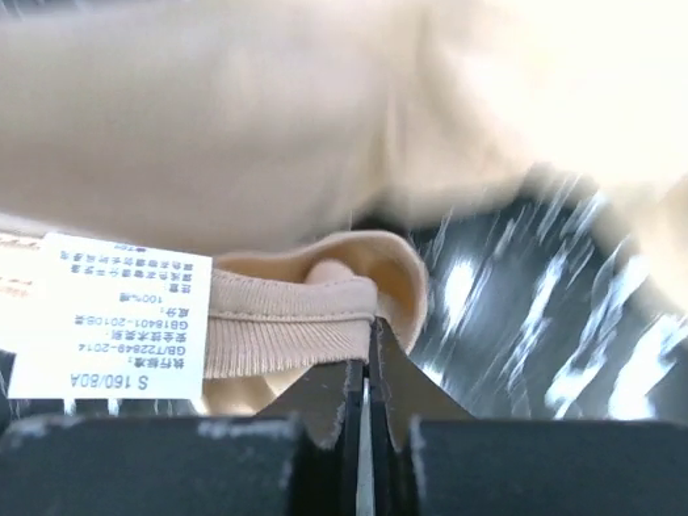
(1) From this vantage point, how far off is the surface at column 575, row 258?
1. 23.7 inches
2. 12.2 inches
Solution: 2. 12.2 inches
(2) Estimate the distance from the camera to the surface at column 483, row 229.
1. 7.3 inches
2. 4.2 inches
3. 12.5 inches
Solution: 3. 12.5 inches
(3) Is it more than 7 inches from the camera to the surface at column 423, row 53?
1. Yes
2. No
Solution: 1. Yes
